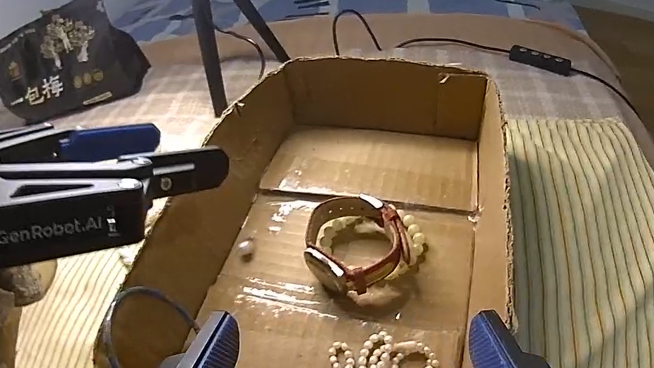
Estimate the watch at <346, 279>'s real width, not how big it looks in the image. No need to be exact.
6 cm
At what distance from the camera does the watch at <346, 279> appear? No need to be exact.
21 cm
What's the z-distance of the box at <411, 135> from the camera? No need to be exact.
31 cm
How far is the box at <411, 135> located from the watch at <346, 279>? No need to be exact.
15 cm
